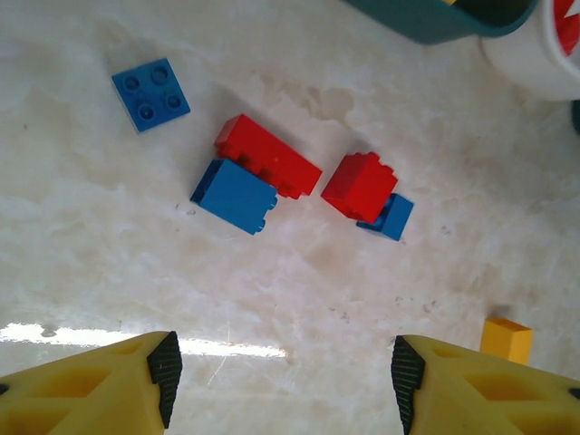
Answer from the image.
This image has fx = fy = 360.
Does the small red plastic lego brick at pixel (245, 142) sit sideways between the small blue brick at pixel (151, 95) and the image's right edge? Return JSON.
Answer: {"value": "yes"}
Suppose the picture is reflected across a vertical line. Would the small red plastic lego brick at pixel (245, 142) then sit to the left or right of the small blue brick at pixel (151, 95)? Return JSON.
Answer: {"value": "left"}
